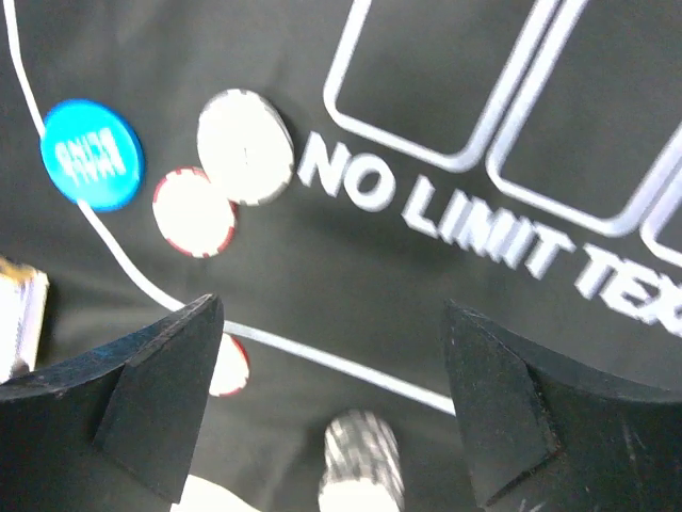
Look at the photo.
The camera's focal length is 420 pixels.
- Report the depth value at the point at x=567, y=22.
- Close to 0.165 m.
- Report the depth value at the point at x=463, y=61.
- Close to 0.174 m.
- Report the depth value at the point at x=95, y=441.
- Close to 0.072 m.
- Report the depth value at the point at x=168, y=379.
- Close to 0.103 m.
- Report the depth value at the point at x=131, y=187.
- Close to 0.204 m.
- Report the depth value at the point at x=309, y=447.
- Close to 0.256 m.
